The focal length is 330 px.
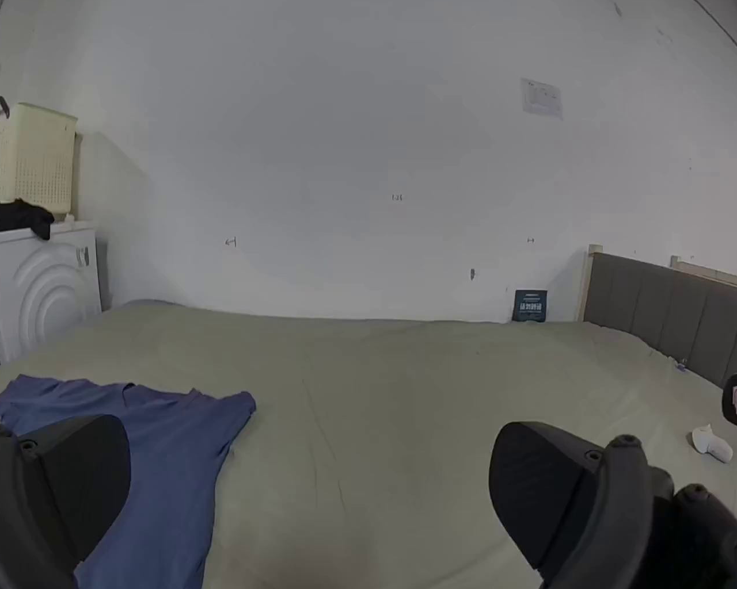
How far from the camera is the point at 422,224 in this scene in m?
1.26

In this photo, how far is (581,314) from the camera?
130.5cm

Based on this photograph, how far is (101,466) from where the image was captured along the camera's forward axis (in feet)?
0.19

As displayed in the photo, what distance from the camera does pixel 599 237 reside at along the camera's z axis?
1.23 meters

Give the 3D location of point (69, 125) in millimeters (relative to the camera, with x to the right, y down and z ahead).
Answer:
(-1201, -691, 816)

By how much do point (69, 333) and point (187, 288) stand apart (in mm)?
642

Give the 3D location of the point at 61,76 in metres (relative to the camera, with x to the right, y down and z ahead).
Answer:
(-1.837, -1.344, 1.050)

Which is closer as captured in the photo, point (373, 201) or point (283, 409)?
point (283, 409)

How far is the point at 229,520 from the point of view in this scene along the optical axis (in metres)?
0.35

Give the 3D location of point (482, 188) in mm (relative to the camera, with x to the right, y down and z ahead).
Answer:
(465, -408, 1216)

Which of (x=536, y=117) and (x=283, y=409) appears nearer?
(x=283, y=409)

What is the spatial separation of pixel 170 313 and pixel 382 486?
104.0 cm

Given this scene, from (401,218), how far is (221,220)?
2.500ft

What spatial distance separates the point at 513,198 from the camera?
3.992ft

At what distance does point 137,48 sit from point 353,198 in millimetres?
1464

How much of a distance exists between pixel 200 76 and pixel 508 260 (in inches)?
62.70

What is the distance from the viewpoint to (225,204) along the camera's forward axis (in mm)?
1270

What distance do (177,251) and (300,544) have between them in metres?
1.38

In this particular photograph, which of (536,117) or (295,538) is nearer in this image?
(295,538)

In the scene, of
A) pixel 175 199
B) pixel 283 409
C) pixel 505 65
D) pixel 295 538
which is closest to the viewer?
pixel 295 538

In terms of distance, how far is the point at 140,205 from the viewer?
128.4 cm

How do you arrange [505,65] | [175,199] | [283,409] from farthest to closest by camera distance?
[175,199] > [505,65] > [283,409]

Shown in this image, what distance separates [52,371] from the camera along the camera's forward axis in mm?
540
